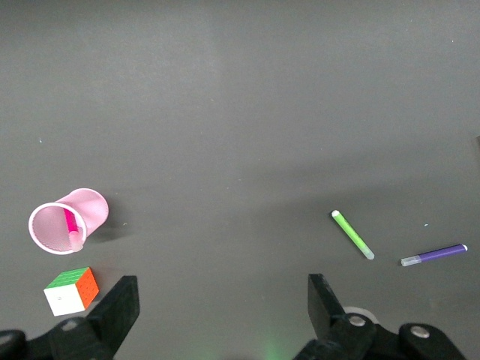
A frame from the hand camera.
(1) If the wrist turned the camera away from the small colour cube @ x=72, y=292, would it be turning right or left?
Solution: right
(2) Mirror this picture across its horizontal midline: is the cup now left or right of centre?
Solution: left
